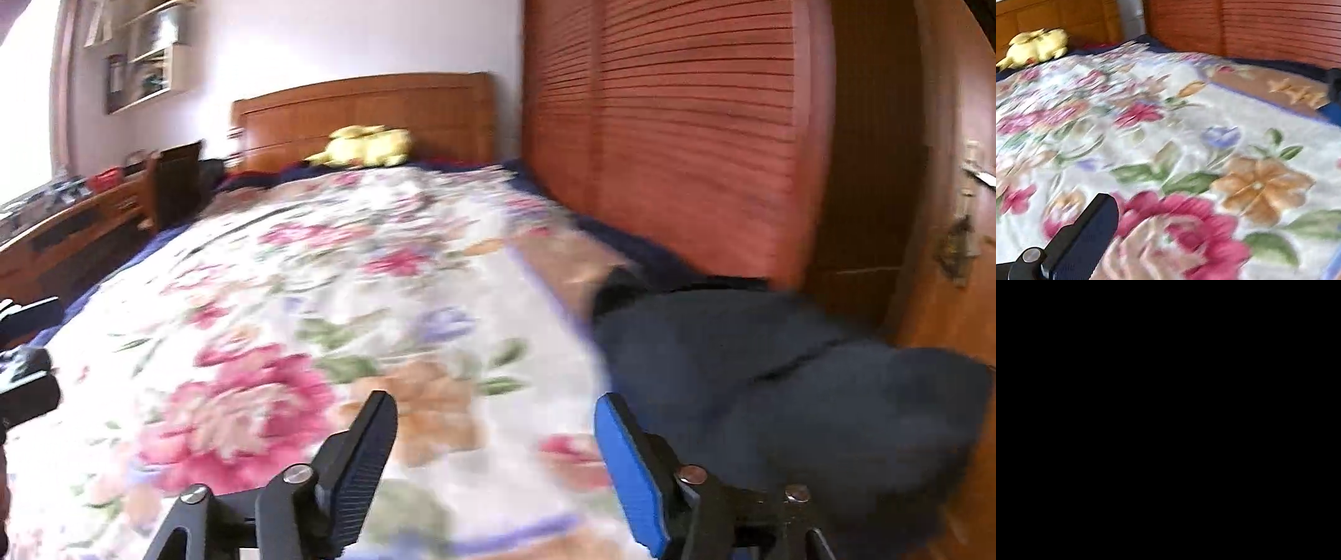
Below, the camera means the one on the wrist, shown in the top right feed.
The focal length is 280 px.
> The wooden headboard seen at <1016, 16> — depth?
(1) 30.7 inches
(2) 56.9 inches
2
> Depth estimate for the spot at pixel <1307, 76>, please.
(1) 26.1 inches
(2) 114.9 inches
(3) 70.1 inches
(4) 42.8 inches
1
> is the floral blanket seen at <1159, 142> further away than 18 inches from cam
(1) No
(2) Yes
2
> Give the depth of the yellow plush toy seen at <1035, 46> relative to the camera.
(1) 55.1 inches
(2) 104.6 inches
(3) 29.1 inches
1
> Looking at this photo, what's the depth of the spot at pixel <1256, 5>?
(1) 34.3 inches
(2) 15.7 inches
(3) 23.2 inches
1
